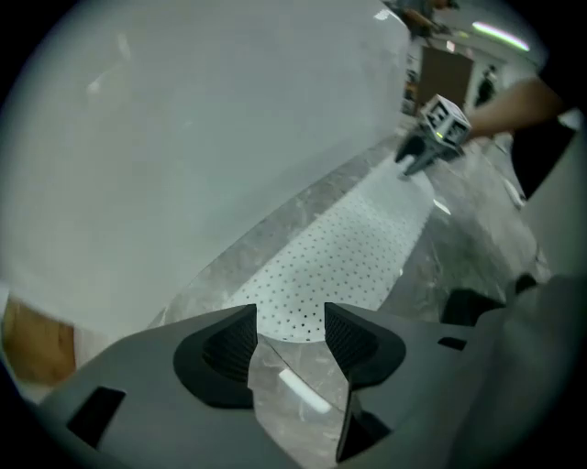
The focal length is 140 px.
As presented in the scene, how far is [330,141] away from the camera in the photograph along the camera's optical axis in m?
0.315

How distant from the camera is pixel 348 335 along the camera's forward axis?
0.063 meters

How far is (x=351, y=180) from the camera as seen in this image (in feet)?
1.126

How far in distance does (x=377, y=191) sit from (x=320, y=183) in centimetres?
14.8

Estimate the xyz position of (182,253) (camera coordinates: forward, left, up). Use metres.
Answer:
(0.225, 0.210, -0.033)

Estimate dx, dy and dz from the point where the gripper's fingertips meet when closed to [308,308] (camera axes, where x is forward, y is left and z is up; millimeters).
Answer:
(93, -18, -60)

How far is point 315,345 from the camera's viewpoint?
6.85 inches

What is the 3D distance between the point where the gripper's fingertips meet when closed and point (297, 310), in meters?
0.114

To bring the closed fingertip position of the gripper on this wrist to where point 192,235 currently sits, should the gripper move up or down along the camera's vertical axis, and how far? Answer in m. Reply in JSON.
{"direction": "up", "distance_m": 0.054}

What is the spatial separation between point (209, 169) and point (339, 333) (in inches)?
9.88

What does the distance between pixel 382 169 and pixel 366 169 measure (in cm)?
5.3

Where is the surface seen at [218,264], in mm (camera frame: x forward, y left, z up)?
(280, 160, -62)

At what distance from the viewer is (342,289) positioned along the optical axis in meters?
0.209

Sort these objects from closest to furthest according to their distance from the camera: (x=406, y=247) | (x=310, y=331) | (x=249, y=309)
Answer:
(x=249, y=309)
(x=310, y=331)
(x=406, y=247)

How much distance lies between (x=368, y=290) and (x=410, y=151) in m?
0.366

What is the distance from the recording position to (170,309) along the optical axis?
0.241 m

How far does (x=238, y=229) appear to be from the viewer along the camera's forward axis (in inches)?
11.51

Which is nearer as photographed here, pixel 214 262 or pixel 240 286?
pixel 240 286

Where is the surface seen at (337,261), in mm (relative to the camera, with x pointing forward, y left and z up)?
(235, -80, -45)

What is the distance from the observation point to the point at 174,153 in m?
0.136

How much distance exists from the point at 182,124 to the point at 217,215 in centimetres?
16.0

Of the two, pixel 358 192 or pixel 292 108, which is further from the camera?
pixel 358 192

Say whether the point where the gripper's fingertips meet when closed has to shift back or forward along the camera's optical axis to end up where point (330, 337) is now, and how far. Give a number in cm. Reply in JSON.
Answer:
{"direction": "back", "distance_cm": 2.6}

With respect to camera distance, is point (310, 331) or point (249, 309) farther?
point (310, 331)

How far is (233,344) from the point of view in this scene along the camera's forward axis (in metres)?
0.060

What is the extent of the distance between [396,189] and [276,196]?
1.017 feet

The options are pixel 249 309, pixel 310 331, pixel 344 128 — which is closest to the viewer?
pixel 249 309
